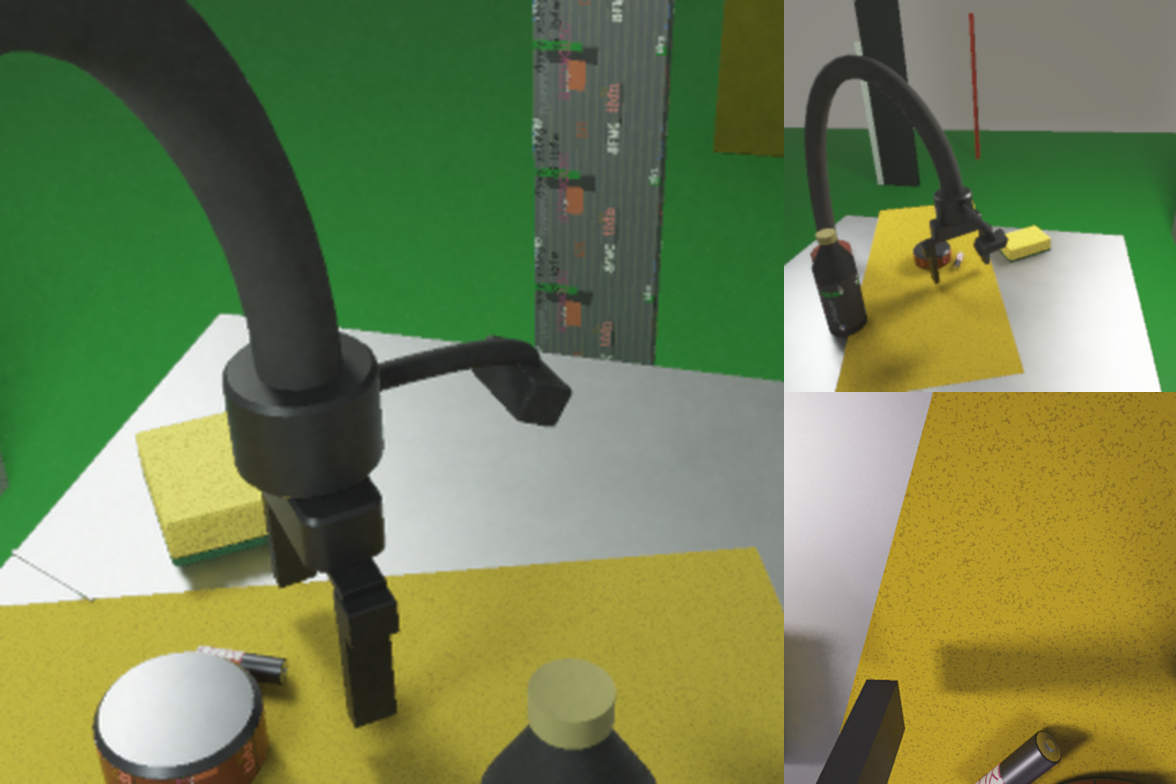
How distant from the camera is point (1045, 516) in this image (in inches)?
5.38

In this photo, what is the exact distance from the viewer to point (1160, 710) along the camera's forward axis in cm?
16.9

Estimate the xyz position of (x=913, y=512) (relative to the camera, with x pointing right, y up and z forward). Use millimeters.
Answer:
(-21, 24, 142)

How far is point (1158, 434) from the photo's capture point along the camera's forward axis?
120 millimetres

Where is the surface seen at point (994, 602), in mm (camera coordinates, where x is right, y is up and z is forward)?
(5, -5, 154)

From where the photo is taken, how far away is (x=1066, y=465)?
0.420 ft

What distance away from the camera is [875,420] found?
0.427 ft

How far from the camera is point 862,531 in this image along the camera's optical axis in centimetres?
14.8

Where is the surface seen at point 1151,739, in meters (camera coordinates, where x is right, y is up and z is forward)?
(0.071, -0.063, 0.177)

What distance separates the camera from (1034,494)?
5.26 inches

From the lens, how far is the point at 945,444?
130 millimetres

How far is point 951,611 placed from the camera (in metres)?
0.159
